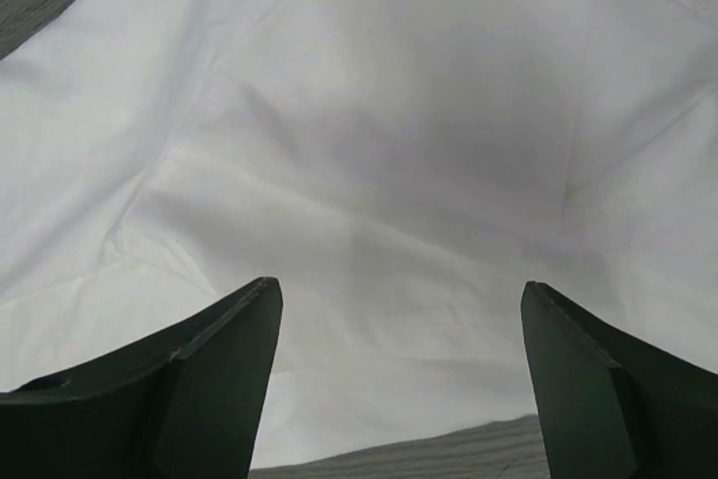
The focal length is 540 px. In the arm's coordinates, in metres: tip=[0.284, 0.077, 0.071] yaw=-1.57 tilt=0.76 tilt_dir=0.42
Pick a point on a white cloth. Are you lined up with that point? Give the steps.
White cloth: at (407, 109)
Where the gripper would land if lowered straight down: (457, 248)
Gap right in the picture ≈ -0.020 m
Gap up in the picture ≈ 0.051 m
Picture right, in the arm's axes = (cos(yaw), sin(yaw)) = (cos(-1.57), sin(-1.57)) = (0.001, -1.000)
Picture up, in the arm's axes = (-sin(yaw), cos(yaw)) = (1.000, 0.001)
Move = gap right · picture right + gap up · picture up = -0.020 · (0.001, -1.000) + 0.051 · (1.000, 0.001) = (0.051, 0.020) m
Goal = tip + move = (0.284, 0.077) + (0.051, 0.020) = (0.335, 0.097) m
Length of the move = √(0.051² + 0.020²) = 0.055 m
Lined up (within 0.02 m)? 0.055 ≥ 0.02, so no
